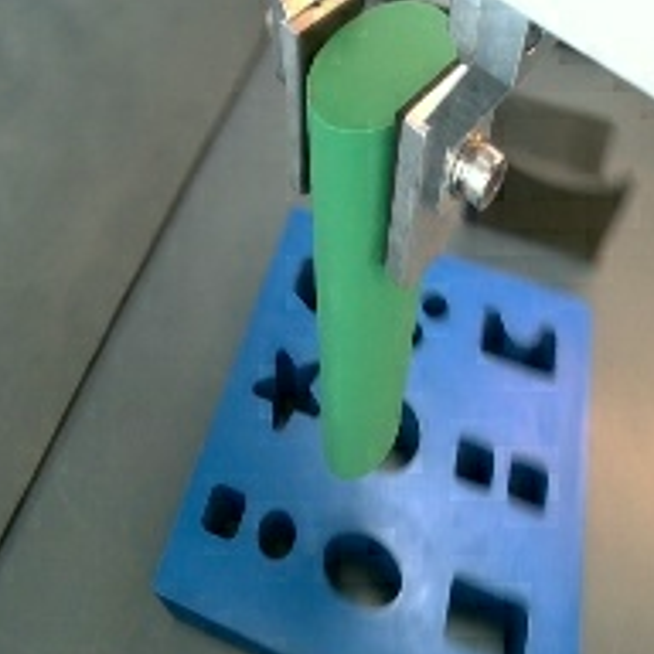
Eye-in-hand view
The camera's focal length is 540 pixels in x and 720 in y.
Prompt: Farther one, the spot at (175, 219) or the spot at (481, 403)?
Response: the spot at (175, 219)

Prompt: Tell me how far into the scene the spot at (206, 485) sits, measured from the camera.
Response: 319 millimeters

Prompt: Could you estimate how far the spot at (464, 407) is from the camera?
Response: 341 millimeters

Prompt: camera to the spot at (281, 383) distance pls
Response: 373 millimeters

